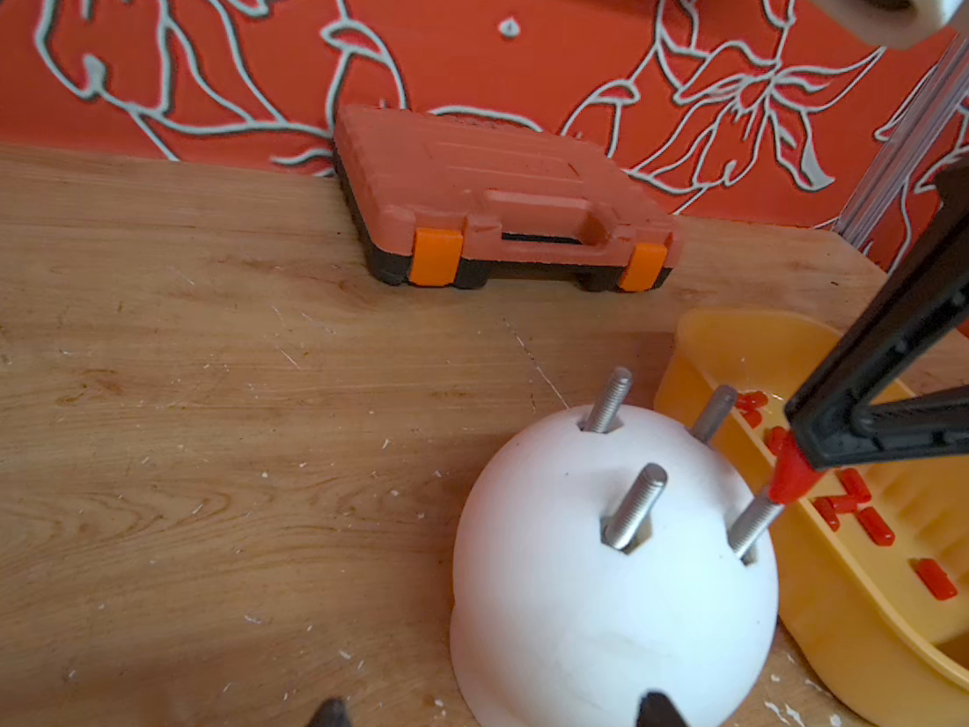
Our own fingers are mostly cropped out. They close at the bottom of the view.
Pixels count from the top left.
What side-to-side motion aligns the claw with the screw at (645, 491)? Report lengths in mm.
Just about 43mm right.
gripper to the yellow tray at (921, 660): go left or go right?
Right, judging by the image.
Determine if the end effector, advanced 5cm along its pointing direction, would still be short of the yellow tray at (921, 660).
Yep.
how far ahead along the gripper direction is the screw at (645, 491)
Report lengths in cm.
Approximately 6.9cm.
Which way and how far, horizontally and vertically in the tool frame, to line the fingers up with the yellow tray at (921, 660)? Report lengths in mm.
The gripper should go 175mm right and 112mm down.
